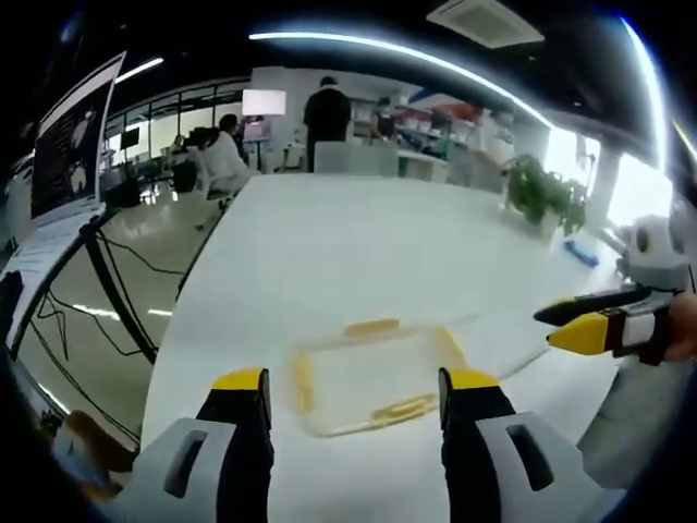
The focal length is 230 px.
1. Camera-to-point at (391, 81) range? Report lengths in mm.
The point at (391, 81) appears at a camera distance of 3274 mm.
2. Distance of the point at (377, 192) from camera < 2000 mm? (yes/no)
yes
3. i need the depth for the point at (307, 402)
Report lengths in mm.
The point at (307, 402) lies at roughly 191 mm from the camera.
4. Tell me the distance from the viewpoint to the point at (435, 140). Report lengths in mm.
Measured from the camera, the point at (435, 140) is 3589 mm away.
5. What is the distance between the camera and the point at (271, 255)? Report lengths in mm.
The z-distance from the camera to the point at (271, 255) is 407 mm.
6. Need depth of the point at (418, 278) from the camera. Report lengths in mm.
From the lens, the point at (418, 278) is about 380 mm away.
7. depth from camera for the point at (412, 107)
Report lengths in mm.
Looking through the camera, the point at (412, 107) is about 3571 mm away.
8. How far does the point at (435, 140) sit from the point at (412, 107)? Report lengths in mm.
Taking depth into account, the point at (412, 107) and the point at (435, 140) are 812 mm apart.
